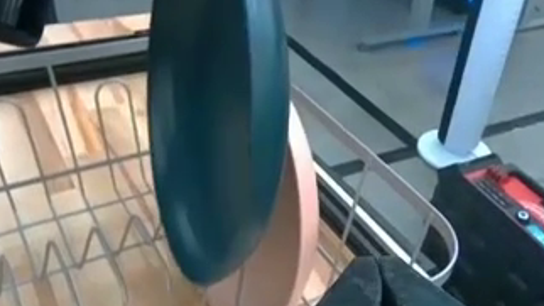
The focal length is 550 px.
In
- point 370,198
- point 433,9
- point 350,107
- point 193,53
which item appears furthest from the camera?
point 433,9

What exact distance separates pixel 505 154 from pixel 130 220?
1.90m

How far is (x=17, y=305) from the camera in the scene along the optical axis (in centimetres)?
41.9

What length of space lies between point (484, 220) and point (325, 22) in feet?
6.88

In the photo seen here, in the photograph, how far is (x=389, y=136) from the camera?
2.18 m

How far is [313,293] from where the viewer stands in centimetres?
43.0

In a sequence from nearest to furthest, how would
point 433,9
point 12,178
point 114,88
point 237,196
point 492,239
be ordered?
point 237,196 < point 12,178 < point 114,88 < point 492,239 < point 433,9

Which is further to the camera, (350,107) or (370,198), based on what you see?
(350,107)

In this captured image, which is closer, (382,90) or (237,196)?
(237,196)

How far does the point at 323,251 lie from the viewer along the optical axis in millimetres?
470

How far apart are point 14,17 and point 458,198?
4.020 feet

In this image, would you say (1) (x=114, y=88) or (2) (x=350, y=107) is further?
(2) (x=350, y=107)

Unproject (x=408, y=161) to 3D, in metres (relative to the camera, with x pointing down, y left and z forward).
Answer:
(0.032, -0.516, 2.037)

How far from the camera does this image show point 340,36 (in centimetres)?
299.7

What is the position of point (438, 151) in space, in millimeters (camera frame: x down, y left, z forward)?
(-7, -636, 2046)

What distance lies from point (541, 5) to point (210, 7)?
12.537 ft

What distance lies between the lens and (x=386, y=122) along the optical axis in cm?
226.8

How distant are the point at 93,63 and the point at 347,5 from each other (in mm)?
2859

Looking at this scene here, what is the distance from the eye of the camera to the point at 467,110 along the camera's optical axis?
1.93m

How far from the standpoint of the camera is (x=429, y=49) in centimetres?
289.9

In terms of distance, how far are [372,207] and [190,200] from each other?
1462 millimetres

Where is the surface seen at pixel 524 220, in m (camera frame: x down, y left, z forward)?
(0.153, -0.576, 1.189)

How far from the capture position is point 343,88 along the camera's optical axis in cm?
249.8
